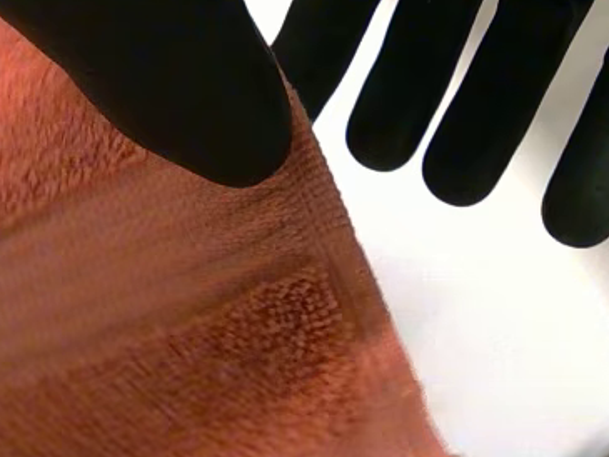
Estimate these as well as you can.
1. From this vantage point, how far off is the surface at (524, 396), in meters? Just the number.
0.425
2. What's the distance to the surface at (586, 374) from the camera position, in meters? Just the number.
0.502
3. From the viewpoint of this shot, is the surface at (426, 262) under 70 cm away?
yes
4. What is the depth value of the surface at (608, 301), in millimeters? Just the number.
565
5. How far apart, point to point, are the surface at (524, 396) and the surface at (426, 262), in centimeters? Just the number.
11.0
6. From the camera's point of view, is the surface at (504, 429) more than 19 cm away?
yes
